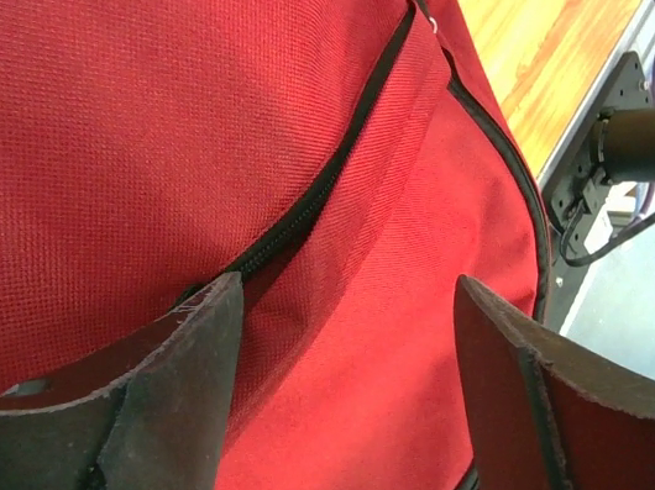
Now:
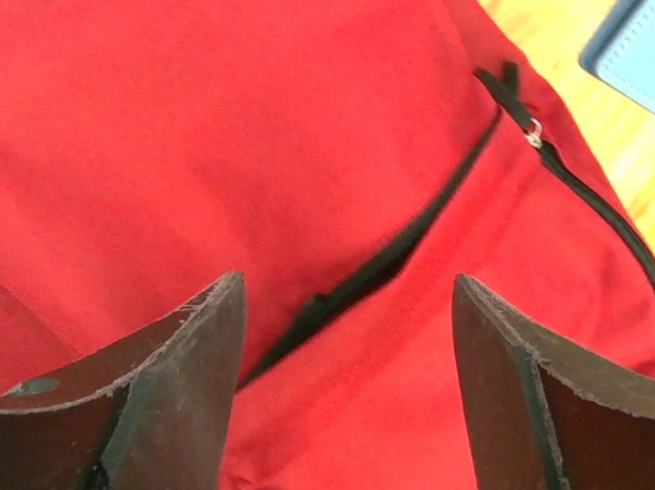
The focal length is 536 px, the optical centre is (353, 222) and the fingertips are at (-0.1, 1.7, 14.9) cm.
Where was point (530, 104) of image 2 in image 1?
out of view
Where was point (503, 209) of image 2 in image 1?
[412, 141]
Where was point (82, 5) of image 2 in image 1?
out of view
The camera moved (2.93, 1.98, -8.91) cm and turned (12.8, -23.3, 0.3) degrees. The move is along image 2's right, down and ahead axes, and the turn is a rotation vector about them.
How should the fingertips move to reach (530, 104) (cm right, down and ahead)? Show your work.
Same point in image 1: out of view, so can't triangulate
Depth ~ 34.6 cm
Right of the camera = (x - centre x) * depth / focal length = (530 - 353) * 34.6 / 536 = 11.4 cm
Down from the camera = (y - centre y) * depth / focal length = (104 - 222) * 34.6 / 536 = -7.6 cm
From the fingertips = (right, down, depth) - fingertips = (11.4, -7.6, 34.6) - (-0.1, 1.7, 14.9) = (11.5, -9.3, 19.7) cm
Between the fingers? no
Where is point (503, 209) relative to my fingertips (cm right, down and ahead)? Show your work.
Same point in image 1: (412, 141)
Lens distortion: small
Corrected for the turn = (412, 141) rotated by (-12.8, 23.3, -0.3) degrees = (656, 259)
Parallax in x = 656 - 503 = 153 px
Pixels from centre = 656 - 353 = 303 px
Depth = (focal length * move right - pixels from centre * move ahead) / parallax = (536 * 2.93 - 303 * (-8.91)) / 153 = (1570.48 - (-2699.73)) / 153 = 4270.21 / 153 = 27.9 cm
Right of the camera = (x - centre x) * depth / focal length = (503 - 353) * 27.9 / 536 = 7.8 cm
Down from the camera = (y - centre y) * depth / focal length = (209 - 222) * 27.9 / 536 = -0.7 cm
From the fingertips = (right, down, depth) - fingertips = (7.8, -0.7, 27.9) - (-0.1, 1.7, 14.9) = (7.9, -2.4, 13.0) cm
Between the fingers? no
